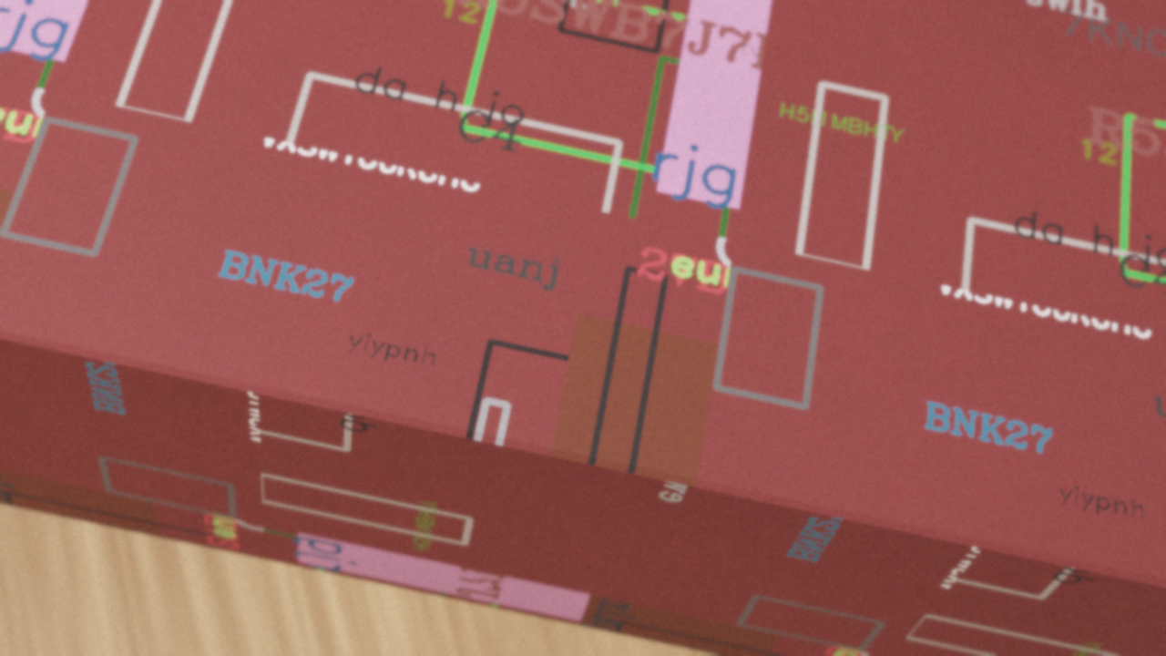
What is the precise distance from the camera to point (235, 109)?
0.860 feet

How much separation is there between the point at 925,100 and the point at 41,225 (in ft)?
0.418

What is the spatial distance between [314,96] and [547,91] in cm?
3.3

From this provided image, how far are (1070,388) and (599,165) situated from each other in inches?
2.84

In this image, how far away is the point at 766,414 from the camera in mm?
251

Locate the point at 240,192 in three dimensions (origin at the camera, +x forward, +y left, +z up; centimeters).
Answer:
(25.6, 4.7, 1.8)

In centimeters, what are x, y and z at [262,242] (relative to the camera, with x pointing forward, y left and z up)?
(25.3, 4.3, 1.1)

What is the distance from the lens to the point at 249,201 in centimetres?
25.6

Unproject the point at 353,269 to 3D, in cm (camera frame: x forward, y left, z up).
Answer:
(25.3, 3.1, 0.8)

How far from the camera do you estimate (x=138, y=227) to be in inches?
9.90

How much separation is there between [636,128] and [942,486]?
0.220 feet

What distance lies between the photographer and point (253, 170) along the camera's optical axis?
258 millimetres

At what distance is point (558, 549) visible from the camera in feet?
0.889

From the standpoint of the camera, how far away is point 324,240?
0.254m

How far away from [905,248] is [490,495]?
68 mm

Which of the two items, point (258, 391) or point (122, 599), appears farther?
point (122, 599)

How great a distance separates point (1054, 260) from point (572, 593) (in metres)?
0.086

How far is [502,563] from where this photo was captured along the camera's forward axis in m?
0.279

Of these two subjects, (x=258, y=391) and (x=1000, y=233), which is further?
(x=1000, y=233)

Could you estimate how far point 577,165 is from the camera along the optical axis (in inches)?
10.45

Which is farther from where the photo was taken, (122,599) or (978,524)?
(122,599)
